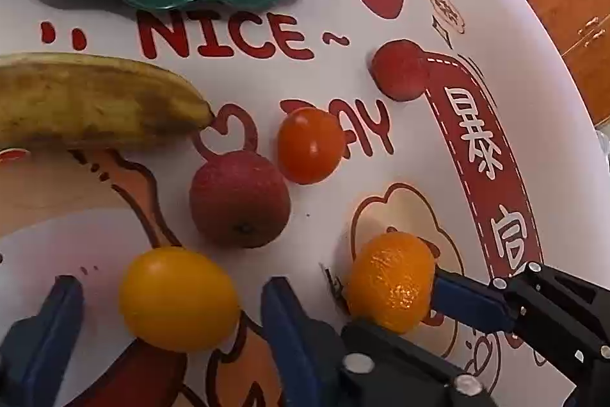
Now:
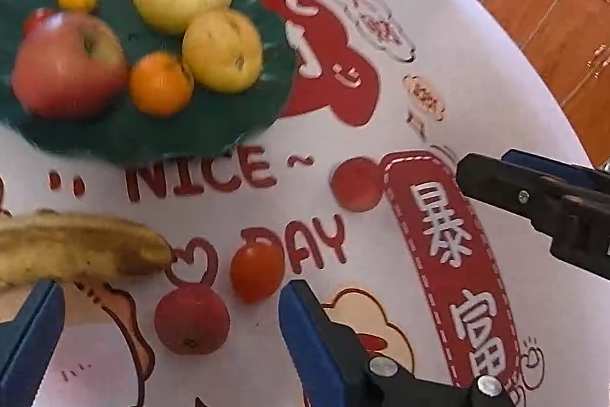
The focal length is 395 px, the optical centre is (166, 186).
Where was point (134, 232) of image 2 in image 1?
[163, 77]
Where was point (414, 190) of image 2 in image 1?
[448, 92]
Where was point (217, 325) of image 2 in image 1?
[277, 204]
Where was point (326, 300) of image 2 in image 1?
[378, 193]
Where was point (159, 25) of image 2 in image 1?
out of view
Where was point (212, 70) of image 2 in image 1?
out of view
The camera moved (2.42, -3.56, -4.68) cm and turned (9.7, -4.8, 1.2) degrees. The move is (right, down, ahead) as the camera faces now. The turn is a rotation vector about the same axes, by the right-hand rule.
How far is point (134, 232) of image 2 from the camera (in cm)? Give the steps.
Same point in image 1: (163, 77)
Lens distortion: small
Corrected for the turn = (163, 77) rotated by (-9.7, 4.8, -1.2) degrees = (194, 146)
Disparity in y = 146 - 232 = -86 px
Pixels from centre = 146 - 186 = -40 px
Depth = (focal length × move down - pixels from centre × move ahead) / disparity = (395 × (-3.56) - (-40) × (-4.68)) / (-86) = (-1406.2 - 187.2) / (-86) = -1593.4 / (-86) = 18.5 cm
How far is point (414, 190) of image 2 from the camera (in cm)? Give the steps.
Same point in image 1: (448, 92)
Lens distortion: too large to triangulate
Depth ≈ 25.2 cm
